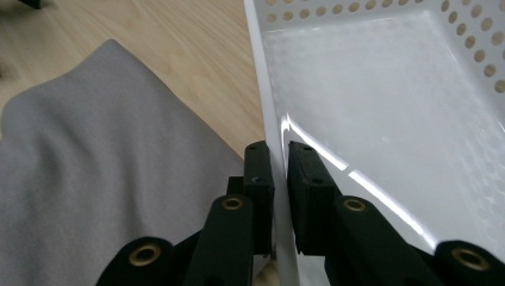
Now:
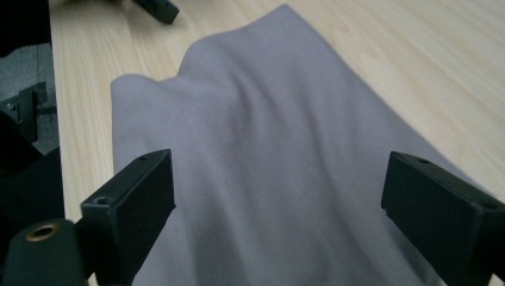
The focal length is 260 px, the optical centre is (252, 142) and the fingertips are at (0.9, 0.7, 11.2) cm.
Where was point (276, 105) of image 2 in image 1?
[93, 157]
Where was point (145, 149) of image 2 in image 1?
out of view
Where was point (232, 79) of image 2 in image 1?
[37, 142]
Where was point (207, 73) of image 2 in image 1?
[16, 137]
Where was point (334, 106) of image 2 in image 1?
[151, 145]
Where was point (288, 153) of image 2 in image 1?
[97, 210]
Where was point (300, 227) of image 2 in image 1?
out of view
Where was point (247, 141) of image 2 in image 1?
[49, 210]
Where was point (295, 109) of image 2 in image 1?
[114, 156]
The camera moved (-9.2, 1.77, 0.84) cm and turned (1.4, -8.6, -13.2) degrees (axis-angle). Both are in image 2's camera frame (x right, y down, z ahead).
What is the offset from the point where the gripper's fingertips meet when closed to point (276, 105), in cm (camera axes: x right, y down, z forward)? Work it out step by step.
Same point in image 1: (93, 157)
Lens distortion: small
Without the rotation = (93, 157) rotated by (-1.4, 8.6, 13.2) degrees = (142, 132)
Shift in x = 142 - 276 = -134 px
Pixels from centre = 142 - 252 = -110 px
Depth = (focal length · move right - pixels from centre · move ahead) / shift = (260 · (-9.2) - (-110) · 0.84) / (-134) = (-2392 - (-92.4)) / (-134) = -2299.6 / (-134) = 17.2 cm
Right of the camera = (x - centre x) · depth / focal length = (276 - 252) · 17.2 / 260 = 1.6 cm
Down from the camera = (y - centre y) · depth / focal length = (105 - 142) · 17.2 / 260 = -2.4 cm
From the fingertips = (right, down, depth) - fingertips = (1.6, -2.4, 17.2) - (0.9, 0.7, 11.2) = (0.7, -3.1, 6.0) cm
Between the fingers? no
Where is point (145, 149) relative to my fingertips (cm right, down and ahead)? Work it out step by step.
Same point in image 1: out of view, so can't triangulate
Depth ≈ 14.7 cm
Right of the camera = (x - centre x) · depth / focal length = (145 - 252) · 14.7 / 260 = -6.0 cm
Down from the camera = (y - centre y) · depth / focal length = (149 - 142) · 14.7 / 260 = 0.4 cm
From the fingertips = (right, down, depth) - fingertips = (-6.0, 0.4, 14.7) - (0.9, 0.7, 11.2) = (-6.9, -0.3, 3.5) cm
Between the fingers? no
